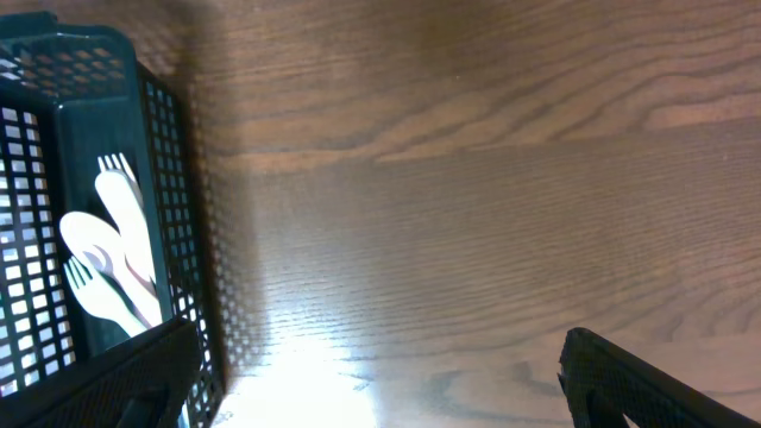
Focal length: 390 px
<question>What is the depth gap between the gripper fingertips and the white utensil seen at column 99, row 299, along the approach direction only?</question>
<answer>15.9 centimetres forward.</answer>
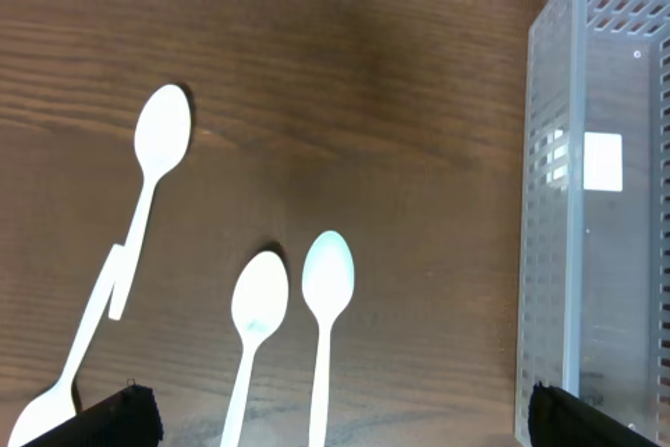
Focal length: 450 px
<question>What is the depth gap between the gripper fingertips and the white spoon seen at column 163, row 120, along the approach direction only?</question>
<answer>25.8 centimetres forward.</answer>
